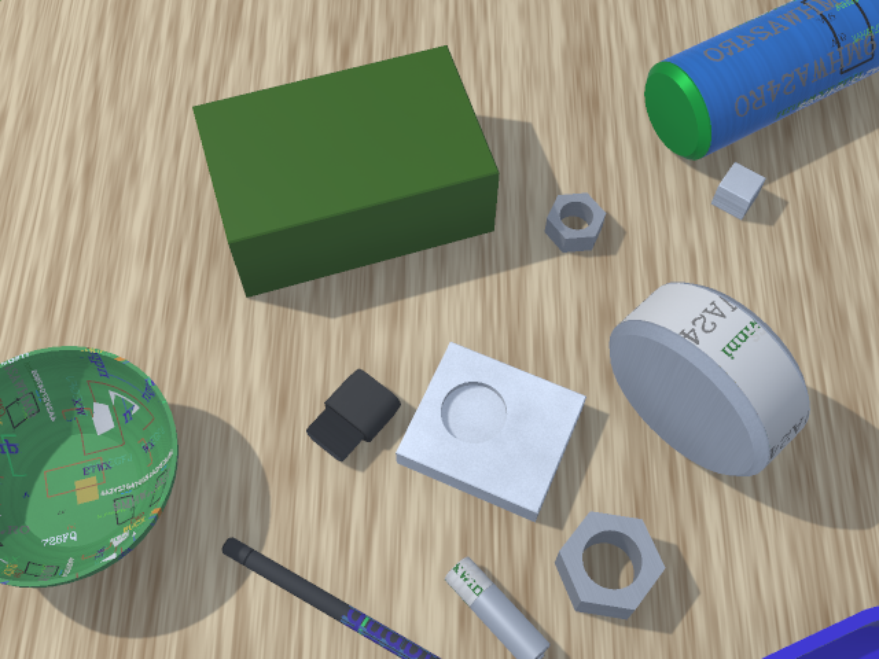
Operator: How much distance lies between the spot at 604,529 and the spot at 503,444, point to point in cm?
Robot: 5.8
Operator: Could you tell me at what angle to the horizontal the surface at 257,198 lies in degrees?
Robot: 0
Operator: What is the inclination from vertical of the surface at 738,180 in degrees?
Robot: 90
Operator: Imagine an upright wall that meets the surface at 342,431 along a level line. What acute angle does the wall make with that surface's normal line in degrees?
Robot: 0
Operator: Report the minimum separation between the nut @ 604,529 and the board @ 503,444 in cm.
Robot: 1.7
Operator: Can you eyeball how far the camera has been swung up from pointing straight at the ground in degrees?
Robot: 26
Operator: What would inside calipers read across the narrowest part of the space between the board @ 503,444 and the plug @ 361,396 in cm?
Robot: 0.9
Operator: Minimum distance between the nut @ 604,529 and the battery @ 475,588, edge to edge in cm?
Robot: 1.9
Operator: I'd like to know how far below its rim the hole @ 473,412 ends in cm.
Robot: 0.4
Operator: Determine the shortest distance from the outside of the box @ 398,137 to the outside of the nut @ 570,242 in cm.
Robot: 2.5
